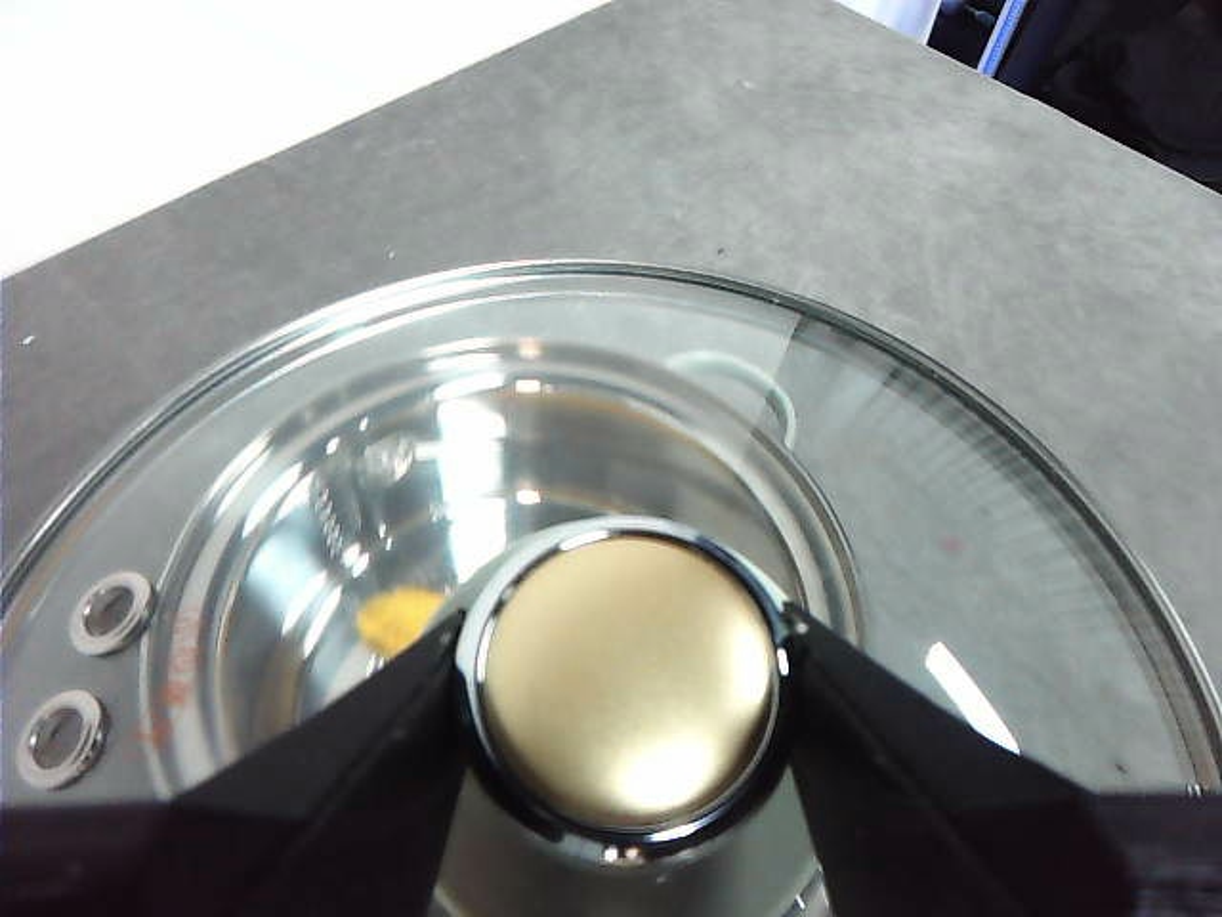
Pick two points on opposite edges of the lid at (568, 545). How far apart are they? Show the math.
Physical size ~ 23.3 cm
Endpoints: (27, 545), (1119, 545)
Size in pixels = 1119 - 27 = 1092 px
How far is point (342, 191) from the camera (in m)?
0.63
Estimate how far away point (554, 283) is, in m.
0.25
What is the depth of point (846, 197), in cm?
67.7
